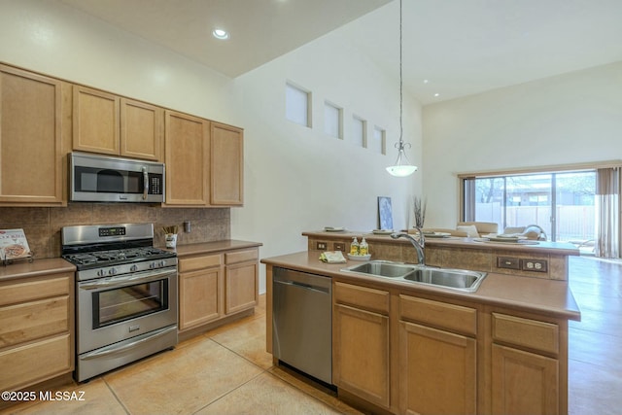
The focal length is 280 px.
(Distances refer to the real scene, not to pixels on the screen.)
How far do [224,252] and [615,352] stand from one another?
3.80 m

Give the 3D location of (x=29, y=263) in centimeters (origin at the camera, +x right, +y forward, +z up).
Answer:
(-214, 216, -43)

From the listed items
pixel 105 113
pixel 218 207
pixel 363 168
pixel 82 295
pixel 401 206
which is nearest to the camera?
pixel 82 295

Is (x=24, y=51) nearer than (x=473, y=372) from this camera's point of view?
No

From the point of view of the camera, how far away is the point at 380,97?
23.2 ft

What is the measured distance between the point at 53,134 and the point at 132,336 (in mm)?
1730

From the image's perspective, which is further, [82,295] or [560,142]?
[560,142]

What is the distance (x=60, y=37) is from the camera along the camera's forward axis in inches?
97.2

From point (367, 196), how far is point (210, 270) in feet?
14.8

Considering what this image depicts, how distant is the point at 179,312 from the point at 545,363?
2.71 m

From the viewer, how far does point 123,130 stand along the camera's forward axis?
2.57 meters

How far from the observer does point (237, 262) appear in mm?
3188

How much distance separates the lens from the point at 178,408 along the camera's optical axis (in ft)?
6.16

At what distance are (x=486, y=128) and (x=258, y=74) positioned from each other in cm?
708

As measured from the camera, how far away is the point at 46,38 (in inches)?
94.6

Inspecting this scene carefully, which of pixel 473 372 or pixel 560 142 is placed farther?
pixel 560 142

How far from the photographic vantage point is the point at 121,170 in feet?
8.43

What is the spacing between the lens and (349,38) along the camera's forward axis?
5.71 meters

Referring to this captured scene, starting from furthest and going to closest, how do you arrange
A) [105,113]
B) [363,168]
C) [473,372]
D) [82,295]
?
[363,168] > [105,113] > [82,295] > [473,372]

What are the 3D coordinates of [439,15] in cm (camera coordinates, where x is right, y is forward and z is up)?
(217, 479, 325)

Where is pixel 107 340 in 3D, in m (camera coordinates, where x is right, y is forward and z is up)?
(-1.59, 2.22, -1.04)

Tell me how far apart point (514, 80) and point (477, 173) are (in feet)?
8.31

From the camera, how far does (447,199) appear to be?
8.77 metres
